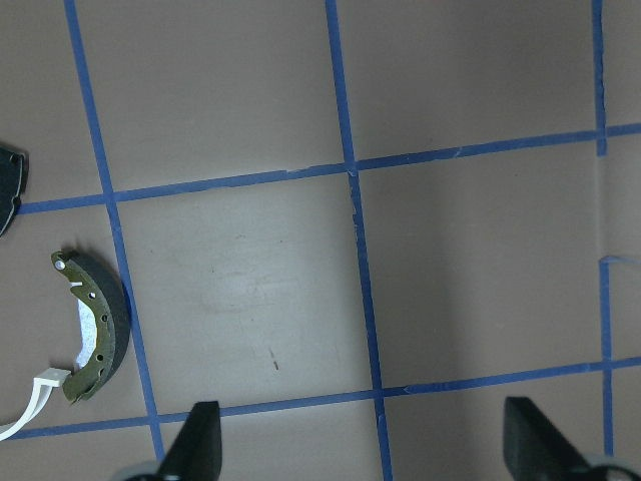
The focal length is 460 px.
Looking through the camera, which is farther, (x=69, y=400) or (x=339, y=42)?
(x=69, y=400)

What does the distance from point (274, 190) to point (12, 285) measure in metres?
0.286

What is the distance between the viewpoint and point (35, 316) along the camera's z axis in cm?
47.8

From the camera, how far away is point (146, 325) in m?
0.480

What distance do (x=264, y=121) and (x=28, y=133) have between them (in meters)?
0.230

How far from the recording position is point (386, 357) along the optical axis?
0.485m

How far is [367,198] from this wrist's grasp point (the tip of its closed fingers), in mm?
316

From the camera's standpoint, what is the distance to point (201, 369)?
487mm

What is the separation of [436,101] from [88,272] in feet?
1.217

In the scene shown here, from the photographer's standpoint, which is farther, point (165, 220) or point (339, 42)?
point (165, 220)

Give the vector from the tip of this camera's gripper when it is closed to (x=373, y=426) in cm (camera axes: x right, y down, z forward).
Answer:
(4.1, 13.9, 33.7)

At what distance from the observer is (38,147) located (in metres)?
0.451

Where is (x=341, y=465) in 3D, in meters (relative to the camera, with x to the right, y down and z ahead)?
(0.019, 0.242, 0.504)

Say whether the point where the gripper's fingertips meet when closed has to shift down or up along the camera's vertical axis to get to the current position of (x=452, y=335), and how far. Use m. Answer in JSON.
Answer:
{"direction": "down", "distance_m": 0.039}

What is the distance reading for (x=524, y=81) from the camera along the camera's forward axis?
1.440 feet

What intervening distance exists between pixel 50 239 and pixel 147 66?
198 mm

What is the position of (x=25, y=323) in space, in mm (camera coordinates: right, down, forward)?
(-308, 84, 480)

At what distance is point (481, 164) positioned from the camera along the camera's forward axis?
17.79 inches

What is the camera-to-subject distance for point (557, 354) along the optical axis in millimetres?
483

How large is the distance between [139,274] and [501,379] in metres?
0.390

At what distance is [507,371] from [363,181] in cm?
25.0

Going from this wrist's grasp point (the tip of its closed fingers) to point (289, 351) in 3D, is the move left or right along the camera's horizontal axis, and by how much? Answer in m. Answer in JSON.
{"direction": "left", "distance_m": 0.047}

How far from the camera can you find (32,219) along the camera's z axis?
0.462m

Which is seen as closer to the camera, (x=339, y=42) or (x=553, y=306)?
(x=339, y=42)

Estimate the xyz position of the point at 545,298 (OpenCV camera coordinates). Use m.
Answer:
(0.227, 0.057, 0.474)
